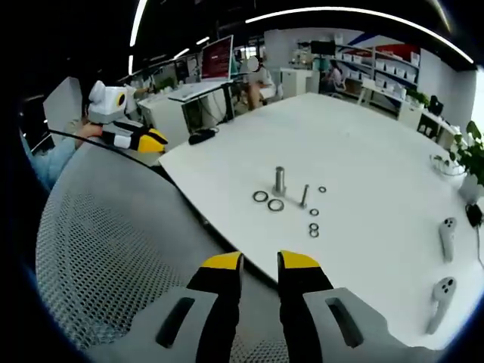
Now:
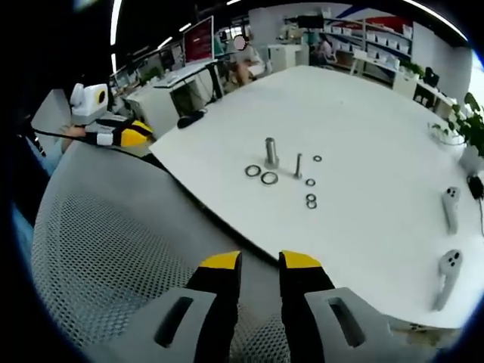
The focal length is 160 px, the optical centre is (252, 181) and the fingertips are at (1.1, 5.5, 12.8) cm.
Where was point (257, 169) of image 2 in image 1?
[264, 195]
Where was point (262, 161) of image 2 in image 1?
[269, 188]
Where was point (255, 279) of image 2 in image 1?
[255, 299]
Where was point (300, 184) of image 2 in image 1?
[304, 213]
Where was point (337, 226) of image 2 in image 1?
[337, 255]
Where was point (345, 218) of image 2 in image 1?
[345, 248]
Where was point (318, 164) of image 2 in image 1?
[322, 195]
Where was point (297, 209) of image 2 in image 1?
[300, 237]
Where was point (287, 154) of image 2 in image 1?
[294, 184]
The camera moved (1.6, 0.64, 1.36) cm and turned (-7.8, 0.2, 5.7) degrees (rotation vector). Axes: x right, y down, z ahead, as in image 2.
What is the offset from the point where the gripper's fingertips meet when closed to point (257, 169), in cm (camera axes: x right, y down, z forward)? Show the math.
In image 1: (264, 195)
Lens distortion: small
Corrected for the turn = (264, 195) rotated by (7.8, -0.2, -5.7) degrees = (264, 172)
Shift in x = 264 - 257 = 7 px, too small to triangulate
Depth ~ 34.3 cm
Right of the camera ~ 1.2 cm
Down from the camera ~ -2.7 cm
Offset = (right, down, depth) - fingertips = (1.2, -2.7, 34.3) - (1.1, 5.5, 12.8) = (0.1, -8.2, 21.5) cm
Between the fingers? no
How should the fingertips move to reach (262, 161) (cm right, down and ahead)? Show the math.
In image 1: (269, 188)
Lens distortion: small
Corrected for the turn = (269, 188) rotated by (7.8, -0.2, -5.7) degrees = (268, 165)
Shift in x = 268 - 262 = 6 px, too small to triangulate
Depth ~ 35.5 cm
Right of the camera = (x - centre x) * depth / focal length = (262 - 252) * 35.5 / 160 = 2.2 cm
Down from the camera = (y - centre y) * depth / focal length = (161 - 181) * 35.5 / 160 = -4.4 cm
Offset = (right, down, depth) - fingertips = (2.2, -4.4, 35.5) - (1.1, 5.5, 12.8) = (1.1, -9.9, 22.7) cm
Between the fingers? no
